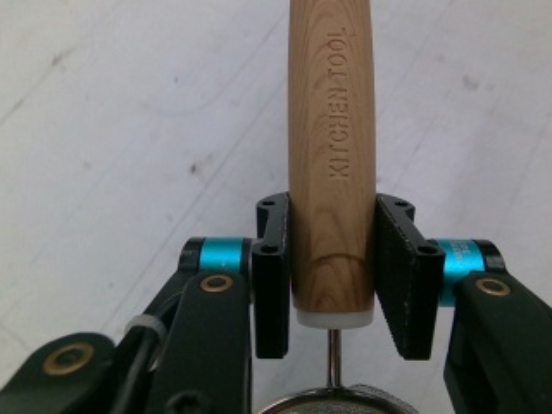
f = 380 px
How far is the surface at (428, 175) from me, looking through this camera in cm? 17.0 cm.
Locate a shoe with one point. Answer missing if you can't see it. missing
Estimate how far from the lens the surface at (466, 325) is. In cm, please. 6.4 cm.
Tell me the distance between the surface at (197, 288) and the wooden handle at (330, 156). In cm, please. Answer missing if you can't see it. 4.4 cm.
